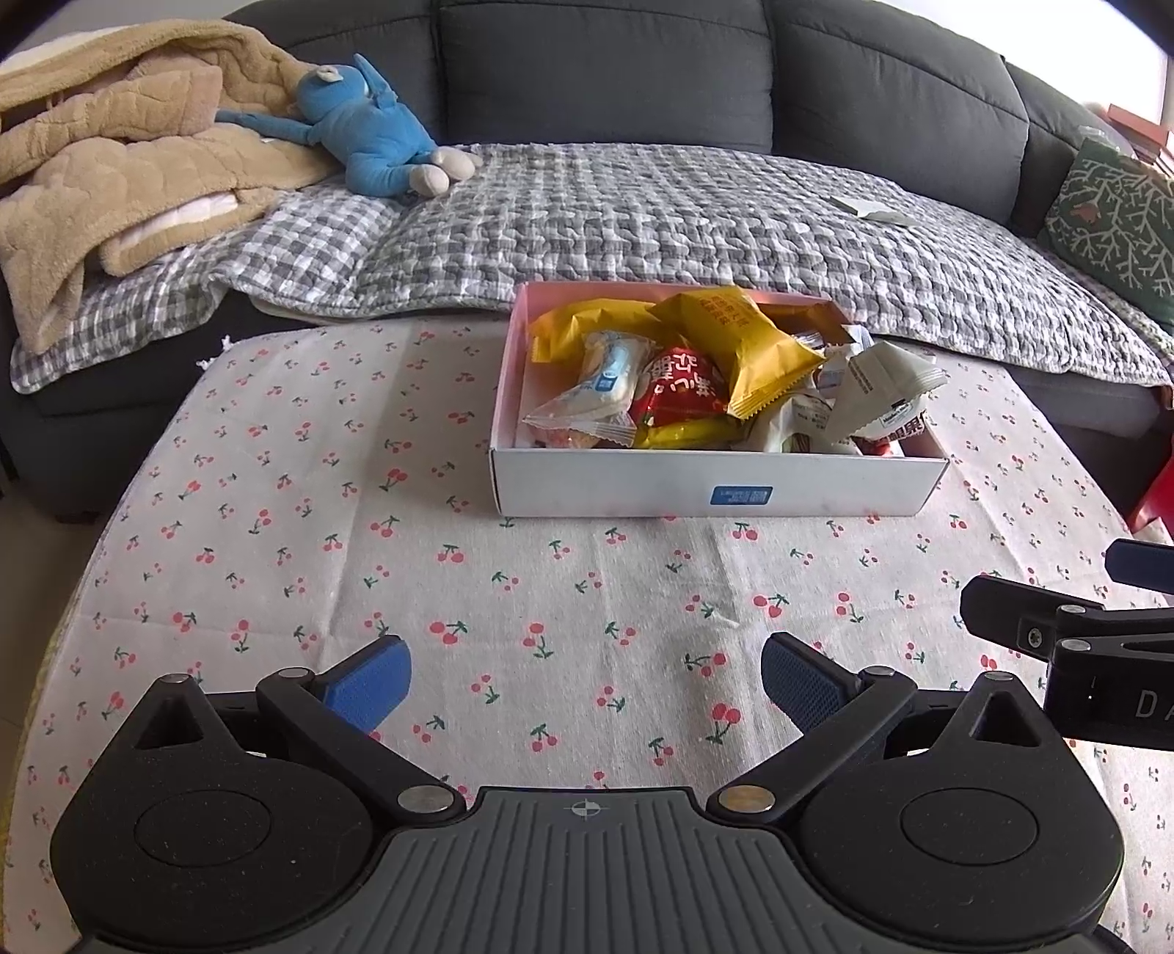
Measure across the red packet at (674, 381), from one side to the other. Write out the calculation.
Physical size ≈ 3.9 cm
Edge pixels: (668, 348), (683, 421)
Size in pixels = sqrt((683 - 668)^2 + (421 - 348)^2) = 75 px
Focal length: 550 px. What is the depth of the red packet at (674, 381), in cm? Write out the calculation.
Depth = focal length * physical size / size in pixels = 550 * 3.9 / 75 = 28.6 cm
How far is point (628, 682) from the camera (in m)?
0.229
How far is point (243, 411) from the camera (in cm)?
35.1
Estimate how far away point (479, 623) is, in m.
0.248
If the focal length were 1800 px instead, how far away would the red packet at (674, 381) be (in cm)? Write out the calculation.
Depth = focal length * physical size / size in pixels = 1800 * 3.9 / 75 = 93.6 cm
